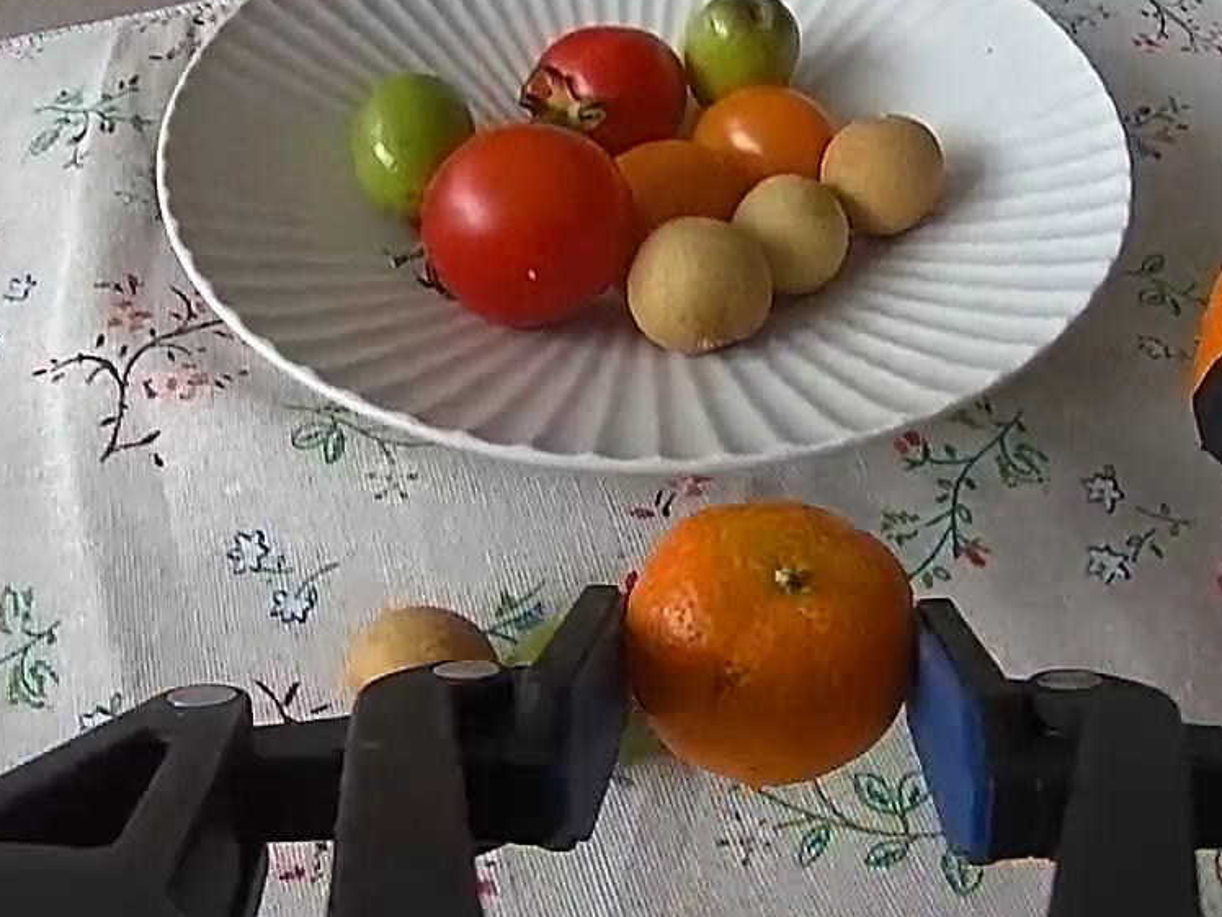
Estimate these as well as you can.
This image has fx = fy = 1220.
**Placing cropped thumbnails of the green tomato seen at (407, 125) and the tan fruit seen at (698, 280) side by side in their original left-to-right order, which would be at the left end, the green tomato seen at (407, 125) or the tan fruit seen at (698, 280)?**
the green tomato

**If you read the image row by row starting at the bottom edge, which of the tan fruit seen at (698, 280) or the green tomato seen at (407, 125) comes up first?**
the tan fruit

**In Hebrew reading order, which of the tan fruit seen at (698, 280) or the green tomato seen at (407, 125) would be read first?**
the tan fruit

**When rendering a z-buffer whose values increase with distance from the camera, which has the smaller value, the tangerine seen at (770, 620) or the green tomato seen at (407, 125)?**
the tangerine

